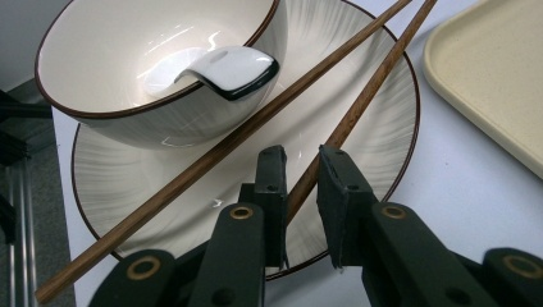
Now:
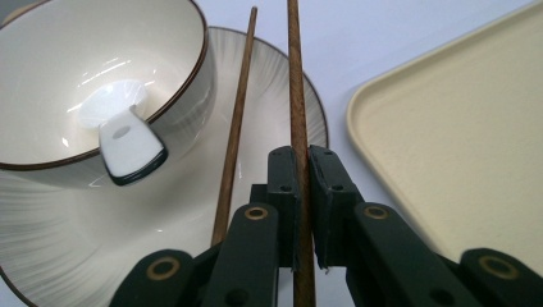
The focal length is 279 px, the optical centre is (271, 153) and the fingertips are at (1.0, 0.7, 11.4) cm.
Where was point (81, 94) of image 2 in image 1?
[147, 62]
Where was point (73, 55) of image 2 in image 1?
[140, 22]
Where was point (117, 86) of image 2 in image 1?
[181, 54]
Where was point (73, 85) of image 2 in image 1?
[141, 52]
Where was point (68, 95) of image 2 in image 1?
[136, 62]
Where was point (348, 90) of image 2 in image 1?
[422, 35]
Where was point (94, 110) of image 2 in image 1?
[159, 77]
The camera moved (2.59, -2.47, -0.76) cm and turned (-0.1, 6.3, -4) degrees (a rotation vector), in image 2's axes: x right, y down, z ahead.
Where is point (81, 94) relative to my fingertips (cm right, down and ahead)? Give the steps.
Match in image 1: (147, 62)
Lens distortion: small
With the camera's turn undone = (147, 62) rotated by (0.1, -6.3, 4) degrees = (115, 46)
Disparity in y = 46 − 94 = -48 px
Pixels from centre = 46 − 153 = -107 px
Depth = (focal length × move down − pixels from centre × move ahead) / disparity = (279 × (-2.47) − (-107) × (-0.76)) / (-48) = (-689.13 − 81.32) / (-48) = -770.45 / (-48) = 16.1 cm
Right of the camera ≈ -11.1 cm
Down from the camera ≈ -3.5 cm
From the fingertips = (right, down, depth) − fingertips = (-11.1, -3.5, 16.1) − (1.0, 0.7, 11.4) = (-12.1, -4.2, 4.7) cm
Between the fingers? no
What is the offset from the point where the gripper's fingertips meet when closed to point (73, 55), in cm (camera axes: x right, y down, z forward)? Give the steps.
Match in image 1: (140, 22)
Lens distortion: small
With the camera's turn undone = (140, 22) rotated by (0.1, -6.3, 4) degrees = (111, 3)
Disparity in y = 3 − 55 = -52 px
Pixels from centre = 3 − 153 = -150 px
Depth = (focal length × move down − pixels from centre × move ahead) / disparity = (279 × (-2.47) − (-150) × (-0.76)) / (-52) = (-689.13 − 114) / (-52) = -803.13 / (-52) = 15.4 cm
Right of the camera ≈ -11.1 cm
Down from the camera ≈ -5.5 cm
From the fingertips = (right, down, depth) − fingertips = (-11.1, -5.5, 15.4) − (1.0, 0.7, 11.4) = (-12.1, -6.2, 4.0) cm
Between the fingers? no
